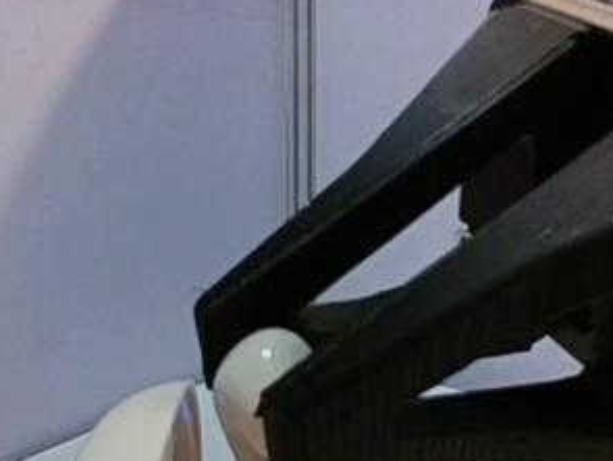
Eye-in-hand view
- Is point (x=262, y=273) at a shallower depth than point (x=439, y=48)? Reply YES or NO.
- YES
- Let me check the distance from point (x=7, y=25) to point (x=262, y=273). Give it in millimetres. Reply in plain English.
- 646 millimetres or so.
- Depth estimate for point (x=71, y=229), please. Give it in millimetres. Reply in plain English.
- Looks like 732 millimetres.
